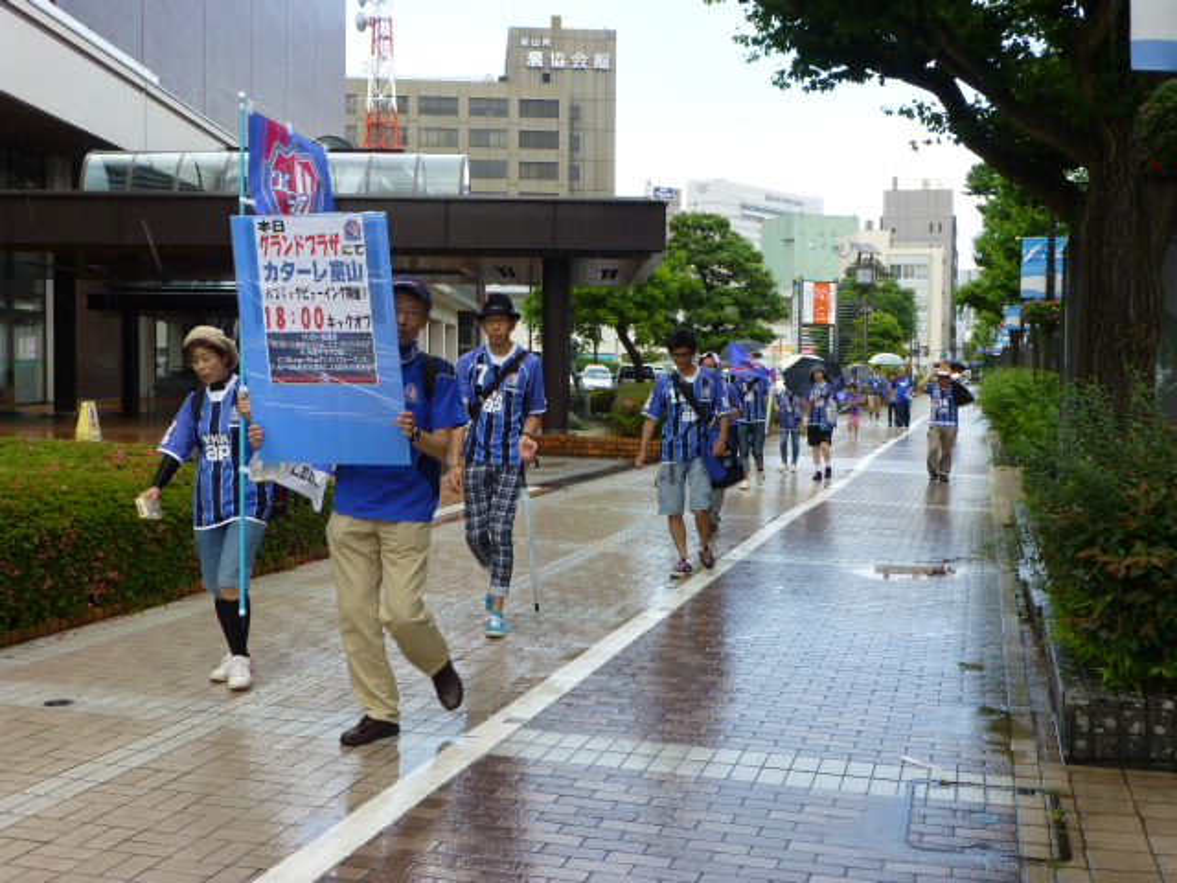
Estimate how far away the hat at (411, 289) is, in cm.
512.3
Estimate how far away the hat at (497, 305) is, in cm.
735.8
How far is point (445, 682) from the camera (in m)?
5.447
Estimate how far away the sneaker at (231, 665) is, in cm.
631.4
